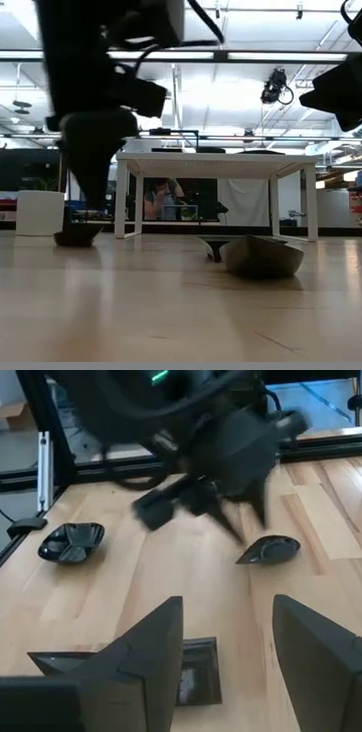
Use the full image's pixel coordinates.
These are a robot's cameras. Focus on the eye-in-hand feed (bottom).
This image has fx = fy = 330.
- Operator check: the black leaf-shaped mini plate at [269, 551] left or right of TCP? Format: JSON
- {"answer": "right"}
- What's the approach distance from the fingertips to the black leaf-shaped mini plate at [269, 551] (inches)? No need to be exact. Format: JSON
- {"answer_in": 10}
